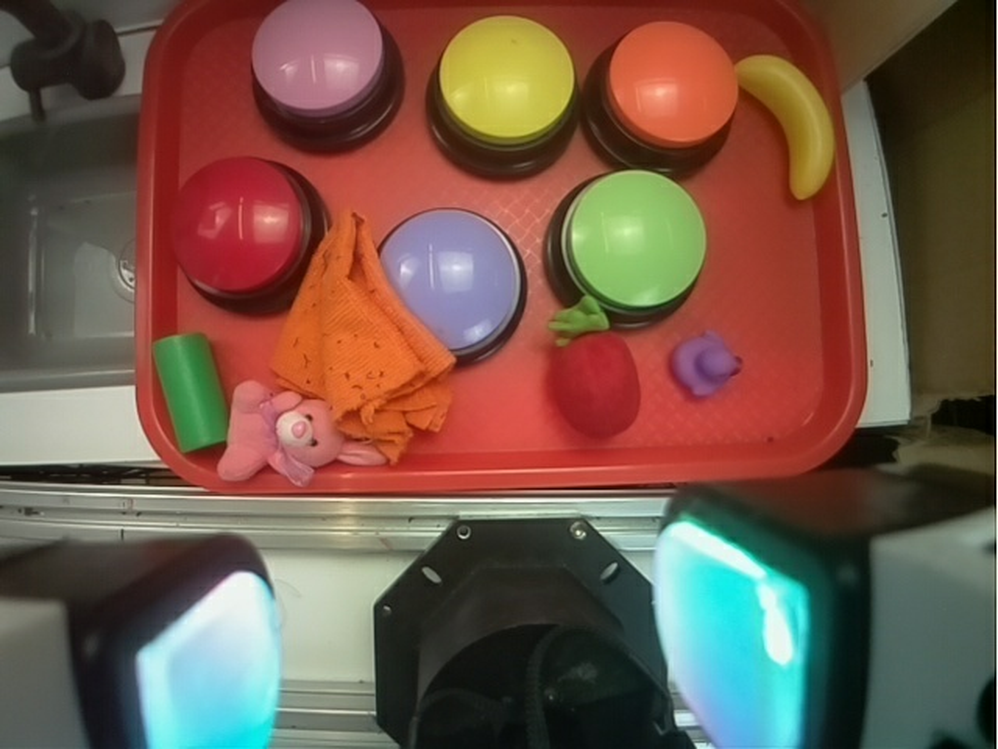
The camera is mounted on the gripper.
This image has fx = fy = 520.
### Guess how far the purple button at 318,55 is from the lens. I need it in centimeters. Leave out the unit.
26.2

### Give me the longest visible dimension of the strawberry. I need it in centimeters. Leave out the unit.
6.8

### So how far is the green button at 632,239 from the strawberry at 596,379? I need it in centimeters. Leave out the unit.
7.4

### What's the grasp width for the green button at 632,239? I need it in centimeters. Leave out the unit.
7.6

### Determine the physical width of the strawberry. I need it in centimeters. Leave out the unit.
4.5

